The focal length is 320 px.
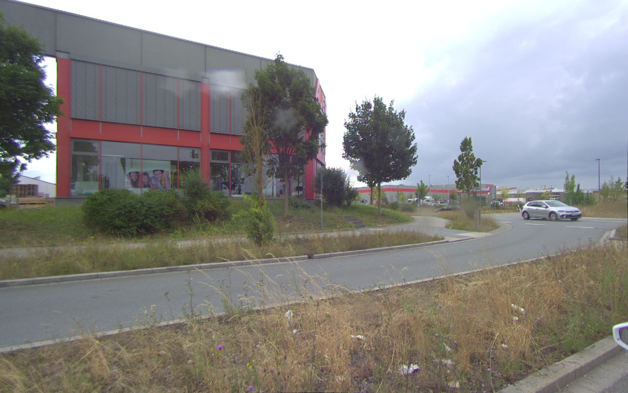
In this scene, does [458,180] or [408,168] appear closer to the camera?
[408,168]

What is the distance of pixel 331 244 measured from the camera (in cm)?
1077

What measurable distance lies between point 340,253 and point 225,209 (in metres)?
10.5

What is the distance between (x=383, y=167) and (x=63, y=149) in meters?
19.8

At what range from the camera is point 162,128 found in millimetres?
21642

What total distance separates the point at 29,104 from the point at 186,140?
35.4 feet

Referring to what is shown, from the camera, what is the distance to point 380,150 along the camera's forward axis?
21.2m

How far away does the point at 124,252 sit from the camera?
779 centimetres

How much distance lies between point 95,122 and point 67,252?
15782 mm

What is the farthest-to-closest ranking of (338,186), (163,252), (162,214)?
(338,186)
(162,214)
(163,252)

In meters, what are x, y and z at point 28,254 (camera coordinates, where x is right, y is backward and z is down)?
(-7.41, -8.30, 1.38)

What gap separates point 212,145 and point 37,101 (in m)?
11.8

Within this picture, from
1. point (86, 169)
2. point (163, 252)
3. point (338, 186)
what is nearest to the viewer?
point (163, 252)

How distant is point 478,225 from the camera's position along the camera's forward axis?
56.5ft

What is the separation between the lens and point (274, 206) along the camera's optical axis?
838 inches

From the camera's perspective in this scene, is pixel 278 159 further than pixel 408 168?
No

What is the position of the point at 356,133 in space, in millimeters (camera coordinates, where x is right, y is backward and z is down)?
(2852, -23193, -4528)

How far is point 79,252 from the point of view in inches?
347

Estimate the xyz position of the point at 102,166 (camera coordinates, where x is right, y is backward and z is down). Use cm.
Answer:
(-1505, -2268, -222)

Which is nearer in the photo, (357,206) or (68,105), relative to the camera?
(68,105)

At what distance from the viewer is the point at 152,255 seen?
26.9 ft

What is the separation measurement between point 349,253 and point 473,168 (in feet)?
60.8

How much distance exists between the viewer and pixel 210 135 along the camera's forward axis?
2318 cm
